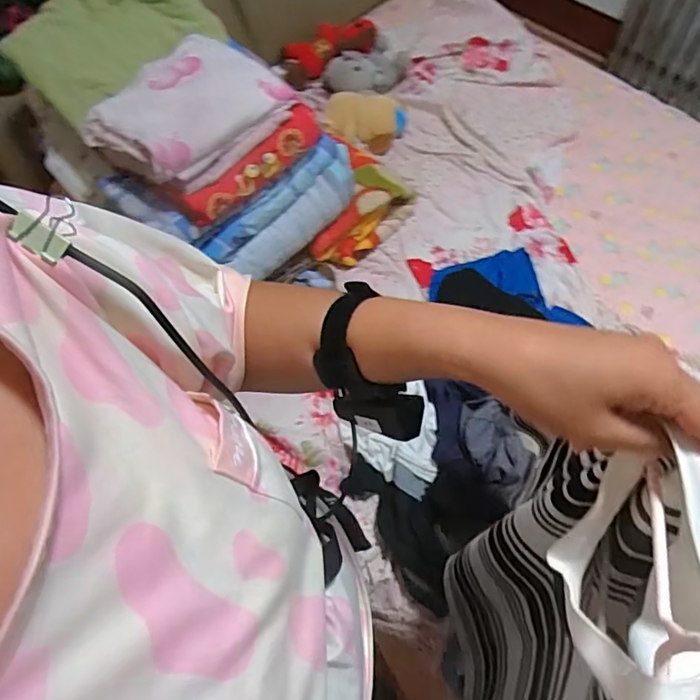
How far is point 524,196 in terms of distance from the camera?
4.837 ft

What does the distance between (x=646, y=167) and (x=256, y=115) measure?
1.12 meters

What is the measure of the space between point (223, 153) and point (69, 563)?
94.0 cm

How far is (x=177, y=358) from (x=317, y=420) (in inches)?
34.75

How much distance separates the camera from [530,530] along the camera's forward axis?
49.9 cm

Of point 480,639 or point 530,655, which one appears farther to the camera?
point 480,639

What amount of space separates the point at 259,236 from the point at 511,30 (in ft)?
4.38

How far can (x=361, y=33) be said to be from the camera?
1634 millimetres

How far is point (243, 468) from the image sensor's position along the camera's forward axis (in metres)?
0.32

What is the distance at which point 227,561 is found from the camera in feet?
1.01

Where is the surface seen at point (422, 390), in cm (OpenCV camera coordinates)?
(14.8, 8.3, 110.6)

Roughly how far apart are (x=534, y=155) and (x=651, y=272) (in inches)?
19.29

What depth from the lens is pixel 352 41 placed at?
64.82 inches

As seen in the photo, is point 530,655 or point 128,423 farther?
point 530,655

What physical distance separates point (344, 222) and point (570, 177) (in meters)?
0.70

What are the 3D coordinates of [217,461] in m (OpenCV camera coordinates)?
(-0.076, 0.064, 0.309)

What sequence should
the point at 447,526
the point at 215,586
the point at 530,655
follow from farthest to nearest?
the point at 447,526 → the point at 530,655 → the point at 215,586

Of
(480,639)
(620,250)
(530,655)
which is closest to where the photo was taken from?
(530,655)

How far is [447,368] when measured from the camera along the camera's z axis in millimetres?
325

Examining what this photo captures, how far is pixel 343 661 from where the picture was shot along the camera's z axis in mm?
402

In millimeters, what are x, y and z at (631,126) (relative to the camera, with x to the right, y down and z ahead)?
(824, -654, 1578)

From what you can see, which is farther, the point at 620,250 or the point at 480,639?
the point at 620,250

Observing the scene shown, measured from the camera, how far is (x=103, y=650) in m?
0.23
